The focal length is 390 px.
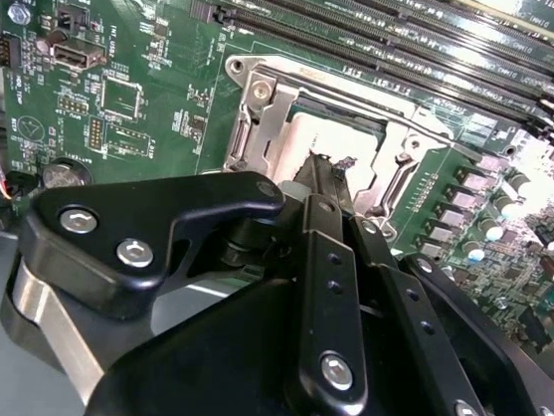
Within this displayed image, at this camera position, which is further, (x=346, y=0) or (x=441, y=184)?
(x=441, y=184)

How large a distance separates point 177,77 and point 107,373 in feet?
0.44

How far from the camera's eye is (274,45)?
156 millimetres

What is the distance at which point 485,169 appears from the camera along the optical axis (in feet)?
0.57

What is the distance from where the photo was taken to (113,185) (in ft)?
0.28

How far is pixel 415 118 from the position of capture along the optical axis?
166 mm

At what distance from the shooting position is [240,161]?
0.18 m

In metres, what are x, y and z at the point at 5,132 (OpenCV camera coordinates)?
(-0.137, -0.038, 0.201)

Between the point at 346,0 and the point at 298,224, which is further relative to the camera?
the point at 346,0

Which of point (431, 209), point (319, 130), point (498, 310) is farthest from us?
point (498, 310)

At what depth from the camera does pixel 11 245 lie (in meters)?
0.21

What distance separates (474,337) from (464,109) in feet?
0.34

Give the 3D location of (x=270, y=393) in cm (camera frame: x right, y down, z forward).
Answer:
(-0.1, 3.0, 6.3)

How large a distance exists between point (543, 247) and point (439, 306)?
13.3 centimetres

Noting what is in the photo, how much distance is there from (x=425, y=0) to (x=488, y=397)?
0.431 ft

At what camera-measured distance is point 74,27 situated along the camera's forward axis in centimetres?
15.2

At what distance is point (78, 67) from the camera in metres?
0.15

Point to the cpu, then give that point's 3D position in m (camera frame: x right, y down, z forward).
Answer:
(336, 128), at (0.025, -0.033, 0.165)
